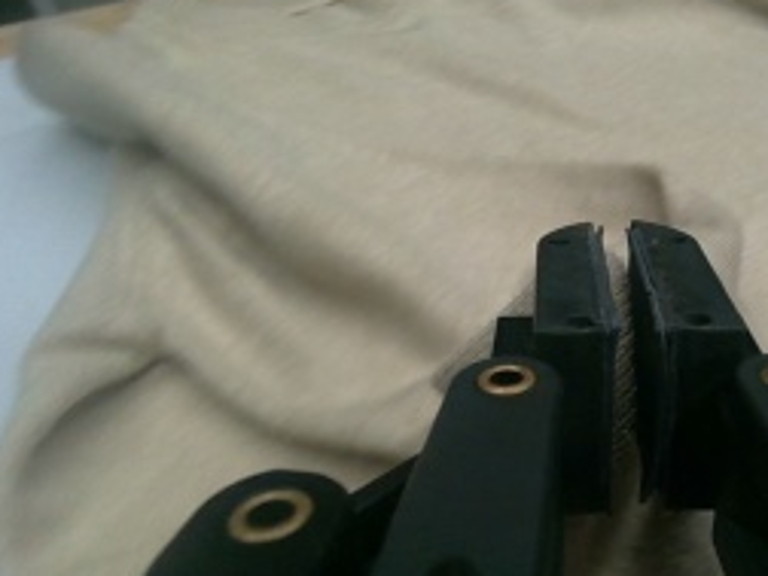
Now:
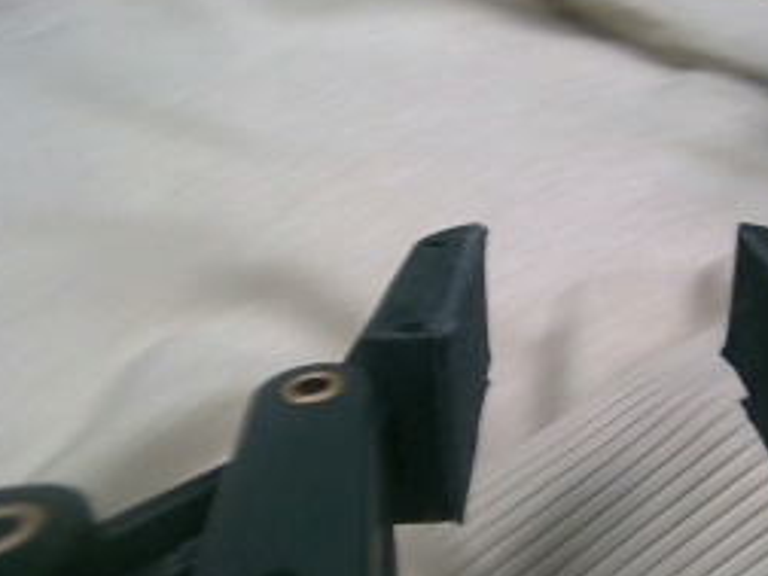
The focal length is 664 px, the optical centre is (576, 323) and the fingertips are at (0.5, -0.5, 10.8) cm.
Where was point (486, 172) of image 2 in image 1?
[759, 147]
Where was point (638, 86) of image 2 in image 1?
out of view
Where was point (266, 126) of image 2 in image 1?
[582, 102]
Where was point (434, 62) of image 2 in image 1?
[701, 56]
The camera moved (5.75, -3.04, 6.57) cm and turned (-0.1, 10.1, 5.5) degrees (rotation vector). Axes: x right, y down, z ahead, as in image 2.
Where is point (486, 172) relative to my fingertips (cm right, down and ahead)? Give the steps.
Same point in image 1: (759, 147)
Lens distortion: small
With the camera's turn undone = (759, 147) rotated by (0.1, -10.1, -5.5) degrees = (621, 140)
Parallax in x = 621 - 486 = 135 px
Pixels from centre = 621 - 576 = 45 px
Depth = (focal length * move right - pixels from centre * move ahead) / parallax = (664 * 5.75 - 45 * 6.57) / 135 = (3818 - 295.65) / 135 = 3522.35 / 135 = 26.1 cm
Right of the camera = (x - centre x) * depth / focal length = (486 - 576) * 26.1 / 664 = -3.5 cm
Down from the camera = (y - centre y) * depth / focal length = (172 - 323) * 26.1 / 664 = -5.9 cm
Offset = (right, down, depth) - fingertips = (-3.5, -5.9, 26.1) - (0.5, -0.5, 10.8) = (-4.0, -5.4, 15.3) cm
If I closed now, would that point be between the fingertips? no
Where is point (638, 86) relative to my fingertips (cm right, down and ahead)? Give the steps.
Same point in image 1: out of view, so can't triangulate
Depth by eye ~ 32.0 cm
Right of the camera = (x - centre x) * depth / focal length = (638 - 576) * 32.0 / 664 = 3.0 cm
Down from the camera = (y - centre y) * depth / focal length = (86 - 323) * 32.0 / 664 = -11.4 cm
Offset = (right, down, depth) - fingertips = (3.0, -11.4, 32.0) - (0.5, -0.5, 10.8) = (2.5, -10.9, 21.2) cm
If I closed now, would that point be between the fingertips? no
